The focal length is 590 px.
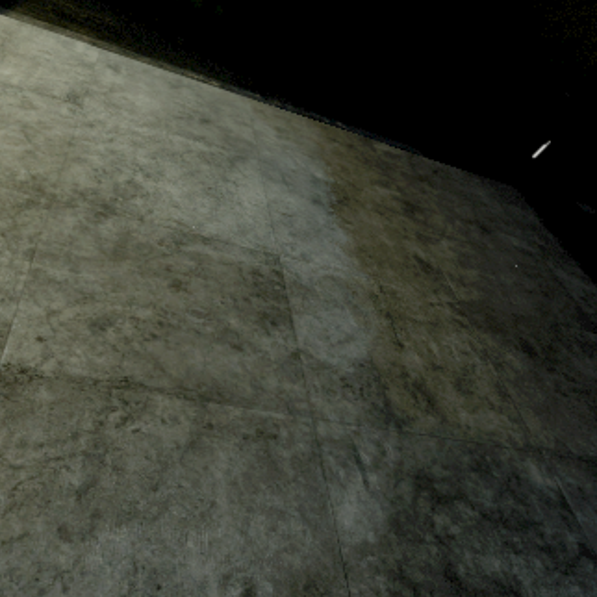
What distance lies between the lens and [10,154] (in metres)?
3.27

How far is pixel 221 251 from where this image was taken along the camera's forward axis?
3.30 m

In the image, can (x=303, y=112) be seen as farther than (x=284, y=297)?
Yes

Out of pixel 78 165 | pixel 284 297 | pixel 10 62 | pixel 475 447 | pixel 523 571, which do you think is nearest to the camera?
pixel 523 571

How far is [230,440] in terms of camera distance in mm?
2257

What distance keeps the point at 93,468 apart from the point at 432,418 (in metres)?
1.61

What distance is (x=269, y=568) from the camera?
1886 mm

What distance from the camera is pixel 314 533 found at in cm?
206

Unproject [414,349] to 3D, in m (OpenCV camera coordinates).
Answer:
(0.63, 0.29, 3.25)

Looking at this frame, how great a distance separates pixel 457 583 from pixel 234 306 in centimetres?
158

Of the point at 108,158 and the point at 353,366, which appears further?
the point at 108,158

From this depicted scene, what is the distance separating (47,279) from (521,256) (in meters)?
3.76

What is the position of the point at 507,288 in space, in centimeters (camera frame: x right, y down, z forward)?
(151, -6, 435)

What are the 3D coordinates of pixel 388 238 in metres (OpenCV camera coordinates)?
(0.63, -0.41, 4.25)

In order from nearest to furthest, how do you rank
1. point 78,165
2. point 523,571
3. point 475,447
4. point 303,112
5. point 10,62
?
point 523,571, point 475,447, point 78,165, point 10,62, point 303,112

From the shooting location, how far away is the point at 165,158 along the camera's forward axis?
3.93m

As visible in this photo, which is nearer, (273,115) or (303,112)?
(273,115)

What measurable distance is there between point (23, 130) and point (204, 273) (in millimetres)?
1469

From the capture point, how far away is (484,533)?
2369 millimetres

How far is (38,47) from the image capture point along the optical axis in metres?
4.56

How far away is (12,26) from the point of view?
468 cm

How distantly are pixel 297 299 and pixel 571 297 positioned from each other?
2.58 m

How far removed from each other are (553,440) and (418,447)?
0.91 meters
